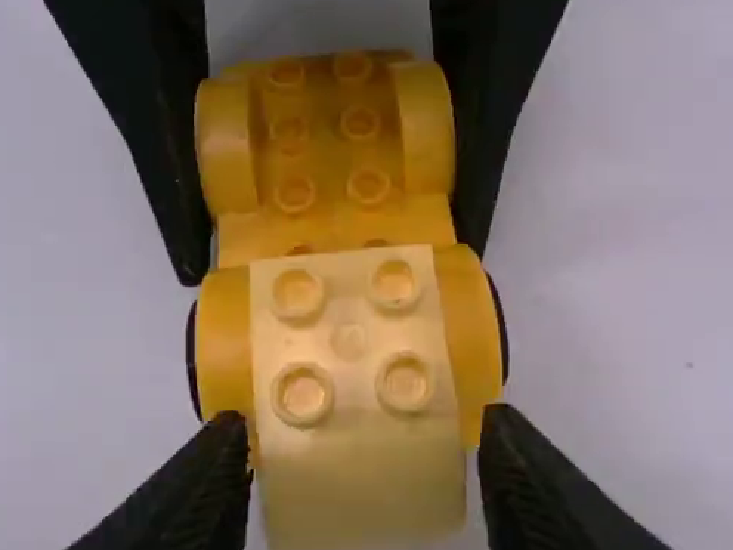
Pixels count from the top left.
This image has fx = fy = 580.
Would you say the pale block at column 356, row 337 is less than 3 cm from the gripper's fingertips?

Yes.

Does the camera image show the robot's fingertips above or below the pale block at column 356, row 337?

Below.

